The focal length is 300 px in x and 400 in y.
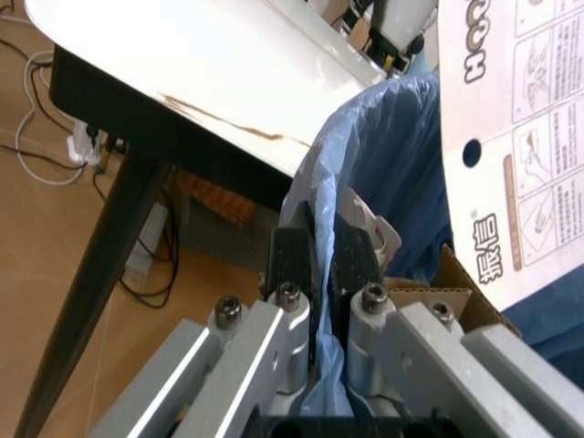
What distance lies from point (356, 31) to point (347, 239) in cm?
122.5

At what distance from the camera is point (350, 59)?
2.780 feet

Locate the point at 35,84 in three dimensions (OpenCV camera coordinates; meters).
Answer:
(-0.933, -0.373, 1.070)

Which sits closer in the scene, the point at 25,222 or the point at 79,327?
the point at 79,327

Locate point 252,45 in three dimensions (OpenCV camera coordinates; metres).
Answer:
(-0.050, -0.174, 0.391)

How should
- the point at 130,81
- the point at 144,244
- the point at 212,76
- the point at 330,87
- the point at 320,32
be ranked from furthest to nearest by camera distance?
the point at 144,244, the point at 320,32, the point at 330,87, the point at 212,76, the point at 130,81

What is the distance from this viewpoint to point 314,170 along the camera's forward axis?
0.132m

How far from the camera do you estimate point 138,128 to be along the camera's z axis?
22.8 centimetres

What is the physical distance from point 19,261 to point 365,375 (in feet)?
3.291

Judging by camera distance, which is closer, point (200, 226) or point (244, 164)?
point (244, 164)

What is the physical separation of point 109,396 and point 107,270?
0.532m

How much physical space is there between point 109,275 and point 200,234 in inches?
30.74

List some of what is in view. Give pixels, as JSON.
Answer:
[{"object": "crinkled light-blue bag", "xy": [365, 155]}]

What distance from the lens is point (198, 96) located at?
0.801 feet

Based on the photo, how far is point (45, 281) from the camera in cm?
78.2

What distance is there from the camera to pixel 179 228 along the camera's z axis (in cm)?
112.7

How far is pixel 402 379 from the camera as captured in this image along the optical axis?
0.079 m

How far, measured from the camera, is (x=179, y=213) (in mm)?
1184
